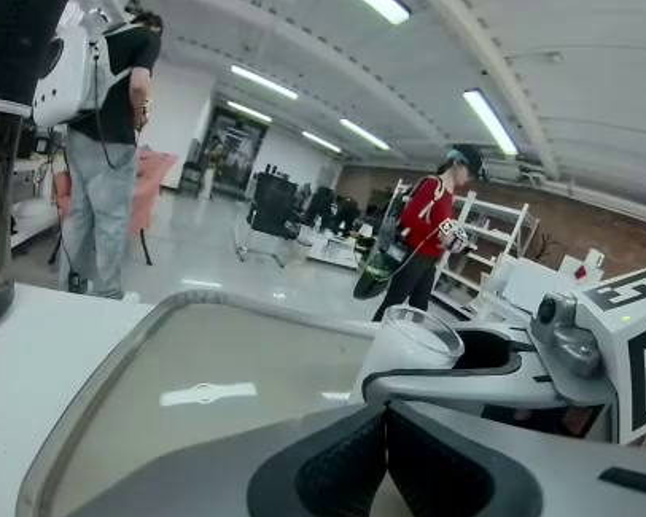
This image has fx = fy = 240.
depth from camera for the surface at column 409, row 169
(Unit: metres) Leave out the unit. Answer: 4.77
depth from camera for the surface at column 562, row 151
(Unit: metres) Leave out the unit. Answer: 2.18
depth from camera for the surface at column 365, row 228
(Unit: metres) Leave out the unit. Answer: 3.91
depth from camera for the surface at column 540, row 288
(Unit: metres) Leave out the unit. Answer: 0.91
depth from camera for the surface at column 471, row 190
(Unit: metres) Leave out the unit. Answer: 4.04
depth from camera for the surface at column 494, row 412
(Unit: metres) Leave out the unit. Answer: 0.09
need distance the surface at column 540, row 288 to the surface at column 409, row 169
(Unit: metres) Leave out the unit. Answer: 4.44
